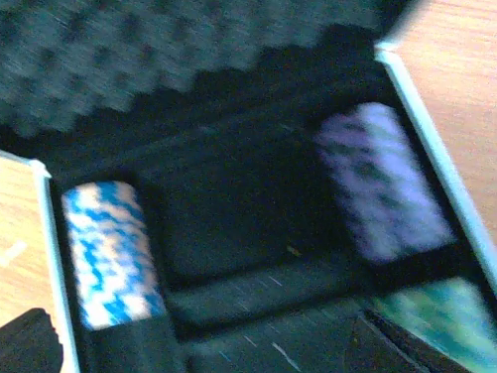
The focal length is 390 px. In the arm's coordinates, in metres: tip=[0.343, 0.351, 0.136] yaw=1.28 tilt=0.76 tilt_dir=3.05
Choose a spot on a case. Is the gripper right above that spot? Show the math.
Case: pixel (218, 158)
Going straight down, the gripper lands at: (242, 319)
Gap right in the picture ~ -0.011 m
Gap up in the picture ~ 0.088 m
Picture right, in the arm's axes = (cos(yaw), sin(yaw)) = (cos(1.28), sin(1.28)) = (0.287, 0.958)
Picture up, in the arm's axes = (-sin(yaw), cos(yaw)) = (-0.958, 0.287)
Move = gap right * picture right + gap up * picture up = -0.011 * (0.287, 0.958) + 0.088 * (-0.958, 0.287) = (-0.087, 0.015) m
New position = tip + move = (0.343, 0.351) + (-0.087, 0.015) = (0.256, 0.366) m
Length of the move = sqrt((-0.087)**2 + 0.015**2) = 0.088 m
Lined up (within 0.02 m)? 0.088 >= 0.02, so no
